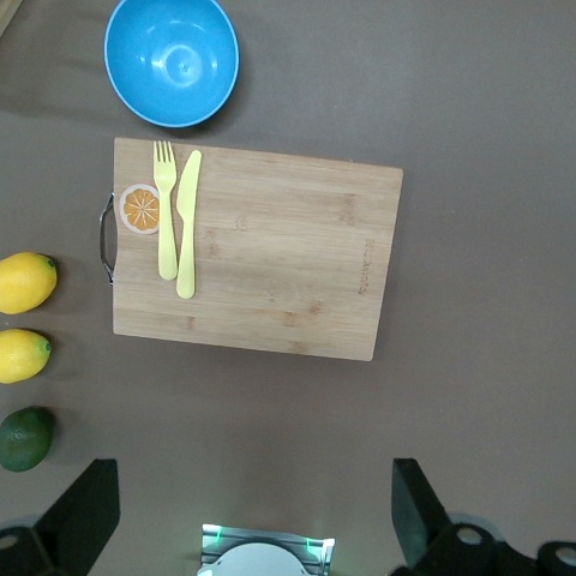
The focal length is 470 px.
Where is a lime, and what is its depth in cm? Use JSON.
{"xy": [24, 438], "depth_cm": 57.1}
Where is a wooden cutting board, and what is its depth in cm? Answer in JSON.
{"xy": [258, 252], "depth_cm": 55.4}
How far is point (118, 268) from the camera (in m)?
0.555
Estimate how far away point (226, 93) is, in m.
0.474
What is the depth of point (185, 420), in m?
0.621
